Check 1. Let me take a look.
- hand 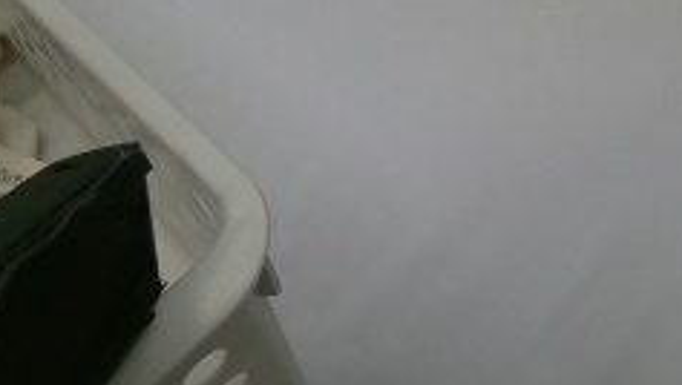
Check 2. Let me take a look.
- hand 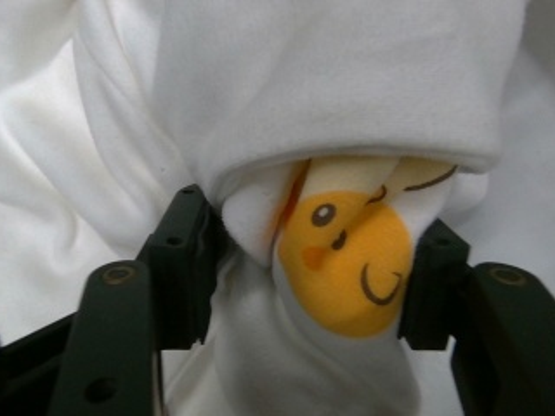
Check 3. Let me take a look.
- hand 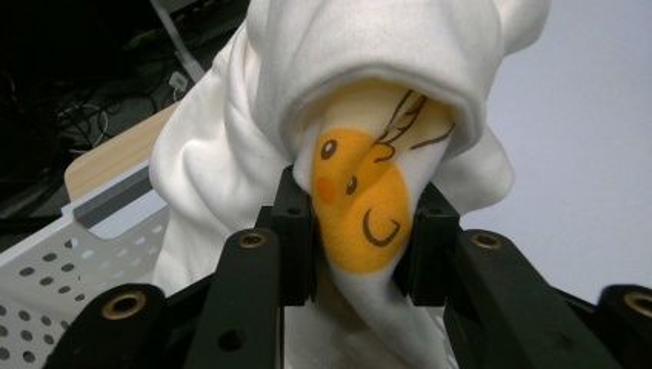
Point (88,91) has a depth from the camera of 1635 millimeters.
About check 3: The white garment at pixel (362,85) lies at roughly 76 millimeters from the camera.
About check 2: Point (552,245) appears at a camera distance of 105 millimeters.
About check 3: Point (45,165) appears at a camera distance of 1249 millimeters.
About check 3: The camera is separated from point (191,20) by 1880 millimeters.
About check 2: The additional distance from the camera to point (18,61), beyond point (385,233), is 40 millimeters.
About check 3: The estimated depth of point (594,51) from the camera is 343 millimeters.
